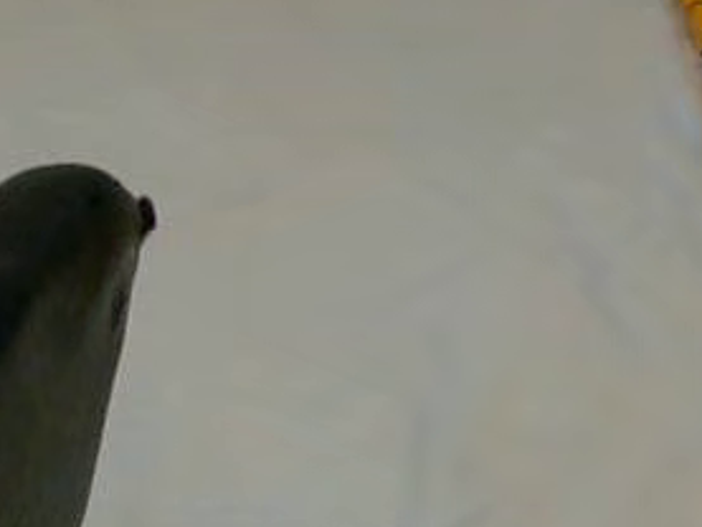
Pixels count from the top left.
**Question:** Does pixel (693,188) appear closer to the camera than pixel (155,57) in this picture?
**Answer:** Yes.

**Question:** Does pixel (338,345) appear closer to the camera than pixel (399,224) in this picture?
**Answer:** Yes.

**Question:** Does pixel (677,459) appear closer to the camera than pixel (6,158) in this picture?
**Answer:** Yes.

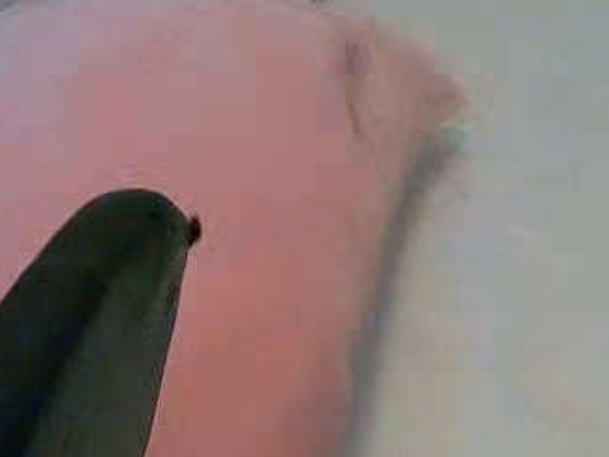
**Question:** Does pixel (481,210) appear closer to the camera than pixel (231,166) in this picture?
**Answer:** No.

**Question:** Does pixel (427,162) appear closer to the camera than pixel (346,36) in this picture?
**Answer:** No.

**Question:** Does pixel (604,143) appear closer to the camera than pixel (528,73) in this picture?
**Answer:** Yes.

